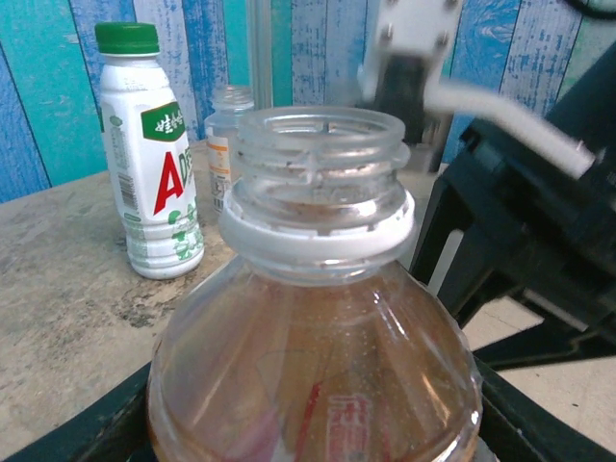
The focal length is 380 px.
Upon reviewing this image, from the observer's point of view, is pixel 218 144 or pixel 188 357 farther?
pixel 218 144

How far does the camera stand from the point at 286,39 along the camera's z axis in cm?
76.7

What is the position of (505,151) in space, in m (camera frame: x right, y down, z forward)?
(0.071, -0.029, 0.136)

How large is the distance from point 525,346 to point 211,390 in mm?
128

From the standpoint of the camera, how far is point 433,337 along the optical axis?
0.07 meters

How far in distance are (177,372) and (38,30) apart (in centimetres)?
58.0

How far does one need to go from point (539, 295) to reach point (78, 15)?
24.59 inches

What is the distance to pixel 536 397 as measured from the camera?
0.779 ft

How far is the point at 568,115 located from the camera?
0.411 feet

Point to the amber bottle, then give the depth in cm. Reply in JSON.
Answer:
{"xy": [318, 366], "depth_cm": 6.1}

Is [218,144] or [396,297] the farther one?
[218,144]

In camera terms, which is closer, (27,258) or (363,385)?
(363,385)

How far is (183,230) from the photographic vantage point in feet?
1.05

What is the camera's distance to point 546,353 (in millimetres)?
136

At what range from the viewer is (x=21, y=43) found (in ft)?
1.49

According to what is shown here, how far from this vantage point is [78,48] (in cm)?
50.9

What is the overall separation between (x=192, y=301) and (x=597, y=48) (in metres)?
0.67

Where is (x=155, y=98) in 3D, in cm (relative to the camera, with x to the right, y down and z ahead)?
(-11.1, -9.6, 26.9)
